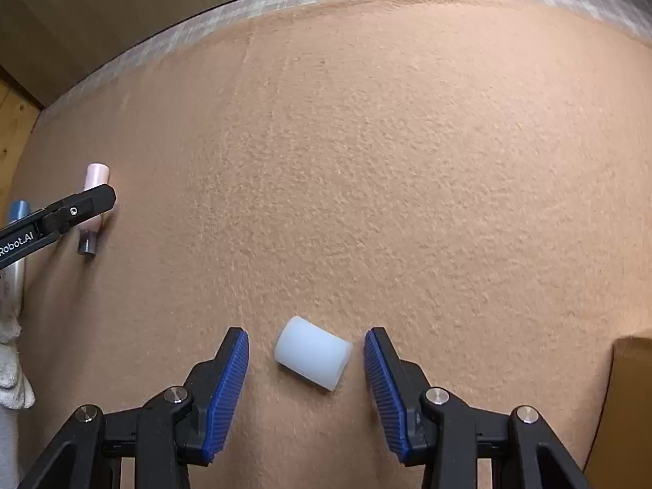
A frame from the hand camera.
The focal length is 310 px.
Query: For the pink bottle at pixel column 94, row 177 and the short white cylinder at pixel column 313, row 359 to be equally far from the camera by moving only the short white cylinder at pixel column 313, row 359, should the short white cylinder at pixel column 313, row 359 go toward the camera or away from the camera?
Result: Away from the camera.
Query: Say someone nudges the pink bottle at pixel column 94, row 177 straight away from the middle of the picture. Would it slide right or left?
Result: Left.
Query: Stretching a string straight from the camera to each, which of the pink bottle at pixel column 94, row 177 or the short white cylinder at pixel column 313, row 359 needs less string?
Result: The short white cylinder.
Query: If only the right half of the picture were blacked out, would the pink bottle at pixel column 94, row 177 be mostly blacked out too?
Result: No.
